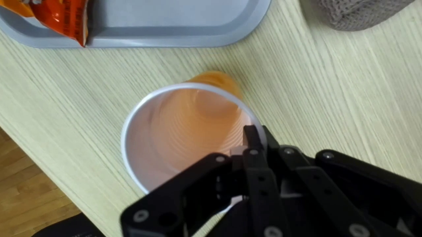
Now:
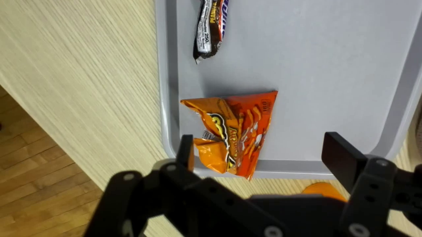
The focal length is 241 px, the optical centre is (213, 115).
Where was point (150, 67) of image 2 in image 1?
out of view
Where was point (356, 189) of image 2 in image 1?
on the gripper
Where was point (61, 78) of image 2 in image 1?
out of view
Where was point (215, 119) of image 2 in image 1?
out of view
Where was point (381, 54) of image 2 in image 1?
out of view
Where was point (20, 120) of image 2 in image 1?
hidden
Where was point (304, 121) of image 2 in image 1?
out of view
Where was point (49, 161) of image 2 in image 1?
hidden
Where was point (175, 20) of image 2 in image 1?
out of view
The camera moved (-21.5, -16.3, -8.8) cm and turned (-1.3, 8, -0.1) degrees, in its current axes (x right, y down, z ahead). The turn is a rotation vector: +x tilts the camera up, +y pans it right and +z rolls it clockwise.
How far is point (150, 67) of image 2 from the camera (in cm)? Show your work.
In image 1: out of view, so can't triangulate
Estimated depth ≈ 28.5 cm
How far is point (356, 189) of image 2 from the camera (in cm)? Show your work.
In image 1: it moves with the camera, so can't triangulate
Estimated depth ≈ 8.7 cm
